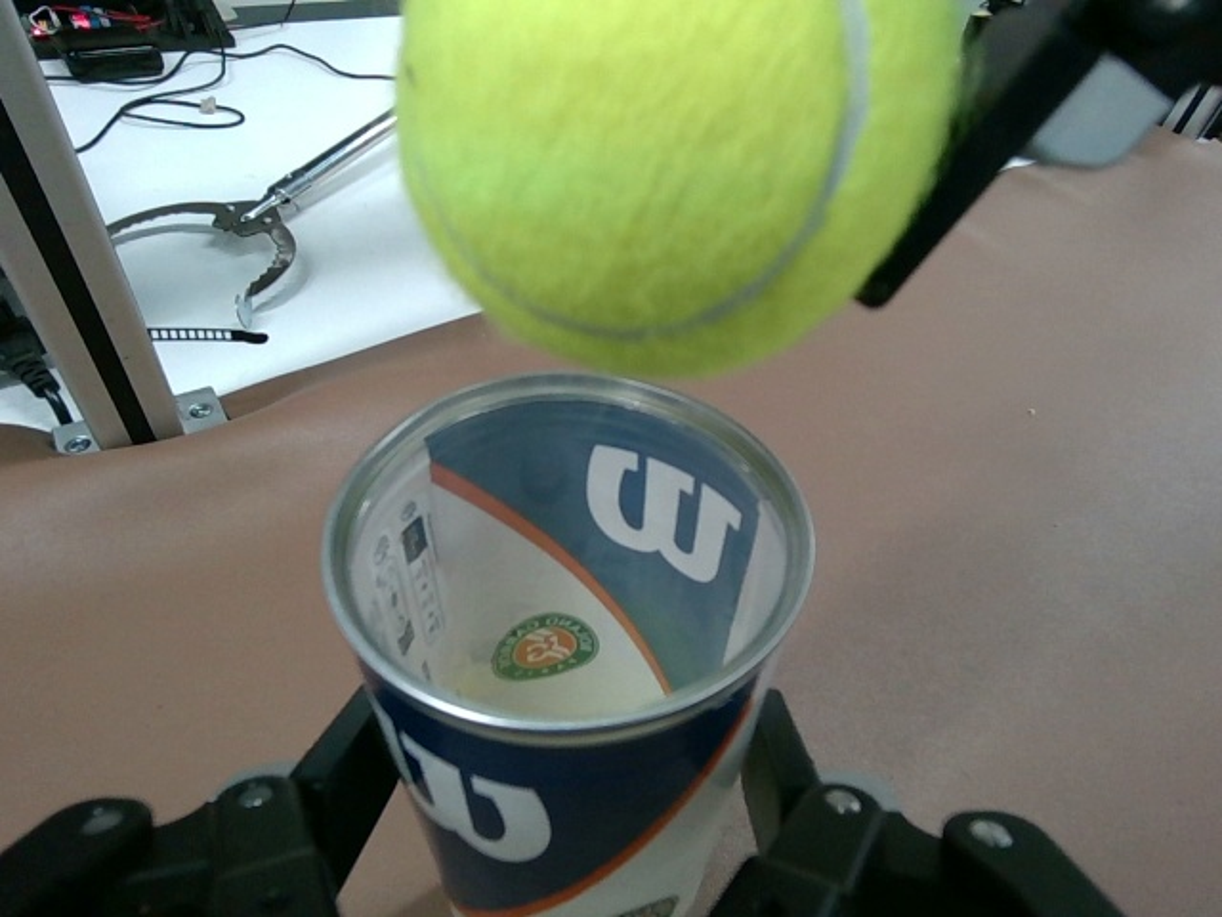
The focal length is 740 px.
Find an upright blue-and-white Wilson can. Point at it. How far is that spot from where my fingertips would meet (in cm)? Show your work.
Where the fingertips would meet: at (570, 746), depth ≈ 16.4 cm
Upright blue-and-white Wilson can: at (571, 650), depth ≈ 18.0 cm
Ahead = object depth - fingertip depth = 18.0 - 16.4 = 1.6 cm
Right of the fingertips ≈ -0.1 cm
Down from the fingertips ≈ -1.8 cm
Distance = √(ahead² + right² + down²) = √(1.6² + (-0.1)² + (-1.8)²) = 2.4 cm
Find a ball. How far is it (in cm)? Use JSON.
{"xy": [669, 172], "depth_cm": 9.7}
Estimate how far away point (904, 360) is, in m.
0.52
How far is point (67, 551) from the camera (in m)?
0.34
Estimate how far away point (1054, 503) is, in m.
0.44
